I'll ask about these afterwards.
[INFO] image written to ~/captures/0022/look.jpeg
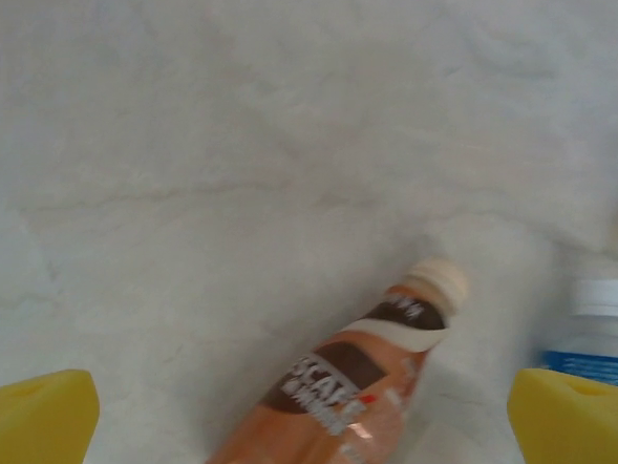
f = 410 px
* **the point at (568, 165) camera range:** 29 cm
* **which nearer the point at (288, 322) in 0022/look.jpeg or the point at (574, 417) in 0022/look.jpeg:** the point at (574, 417) in 0022/look.jpeg
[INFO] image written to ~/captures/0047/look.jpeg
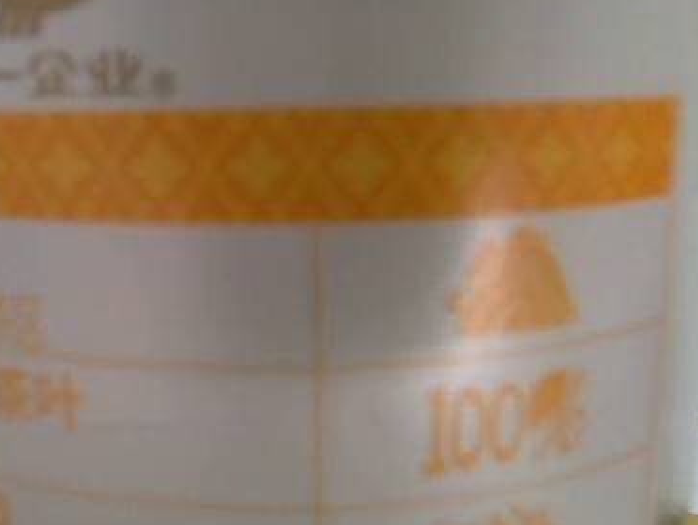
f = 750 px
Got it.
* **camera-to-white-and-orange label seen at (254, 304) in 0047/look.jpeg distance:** 5 cm
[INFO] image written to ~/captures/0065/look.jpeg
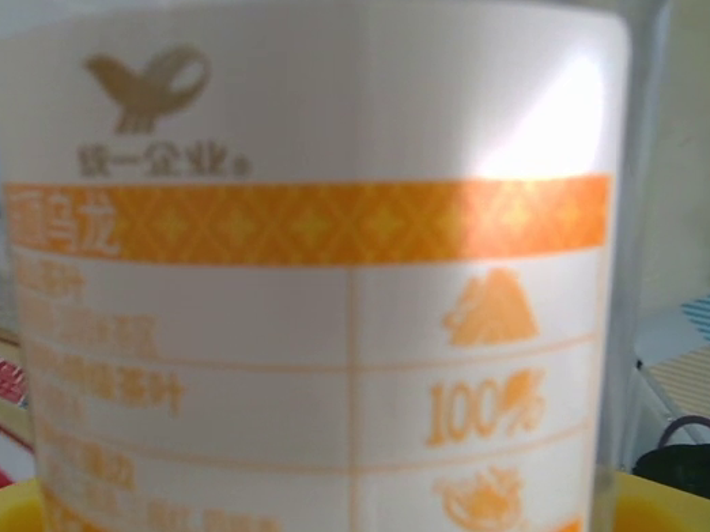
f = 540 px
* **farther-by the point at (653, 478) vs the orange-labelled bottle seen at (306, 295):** 31 cm
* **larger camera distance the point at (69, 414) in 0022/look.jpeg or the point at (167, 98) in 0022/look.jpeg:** the point at (167, 98) in 0022/look.jpeg
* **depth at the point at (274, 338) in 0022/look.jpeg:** 22 cm
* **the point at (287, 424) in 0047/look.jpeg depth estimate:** 5 cm
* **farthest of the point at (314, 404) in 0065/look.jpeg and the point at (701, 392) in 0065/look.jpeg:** the point at (701, 392) in 0065/look.jpeg
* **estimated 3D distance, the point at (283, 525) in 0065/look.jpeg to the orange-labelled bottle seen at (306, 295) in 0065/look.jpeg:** 2 cm
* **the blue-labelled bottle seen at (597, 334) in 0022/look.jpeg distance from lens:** 22 cm
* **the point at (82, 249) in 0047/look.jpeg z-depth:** 5 cm
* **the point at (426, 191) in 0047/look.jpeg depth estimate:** 5 cm
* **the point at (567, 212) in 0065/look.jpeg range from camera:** 5 cm
